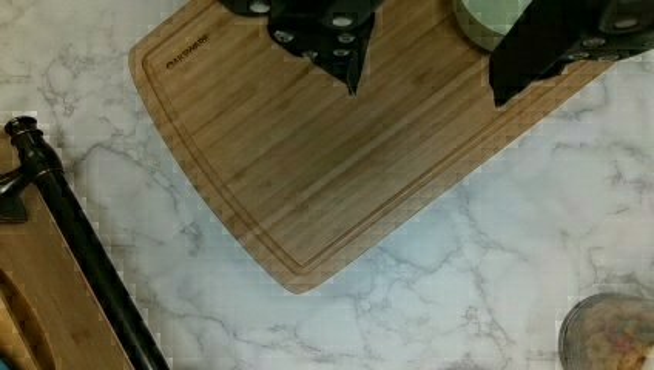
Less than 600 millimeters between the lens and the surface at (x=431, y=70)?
Yes
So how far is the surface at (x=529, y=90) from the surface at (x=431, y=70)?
88 millimeters
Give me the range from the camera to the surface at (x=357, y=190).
427 millimeters
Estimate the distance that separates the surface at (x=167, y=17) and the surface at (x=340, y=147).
227 millimeters
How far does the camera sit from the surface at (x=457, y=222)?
436 millimeters
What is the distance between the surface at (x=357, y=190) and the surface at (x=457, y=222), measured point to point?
97 millimeters
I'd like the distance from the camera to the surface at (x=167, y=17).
484 millimeters
